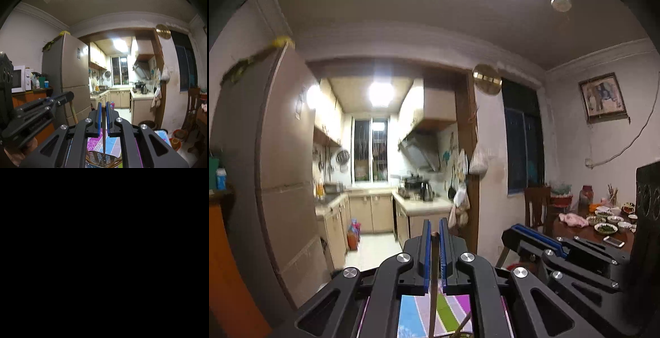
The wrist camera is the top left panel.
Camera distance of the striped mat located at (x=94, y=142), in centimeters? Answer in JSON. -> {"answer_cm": 45.4}
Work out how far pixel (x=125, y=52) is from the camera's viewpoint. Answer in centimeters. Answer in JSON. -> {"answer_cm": 313.1}
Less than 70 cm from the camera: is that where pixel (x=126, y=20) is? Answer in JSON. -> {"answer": false}
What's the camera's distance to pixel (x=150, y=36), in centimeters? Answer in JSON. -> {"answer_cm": 122.8}
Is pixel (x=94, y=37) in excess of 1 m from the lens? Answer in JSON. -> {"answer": true}
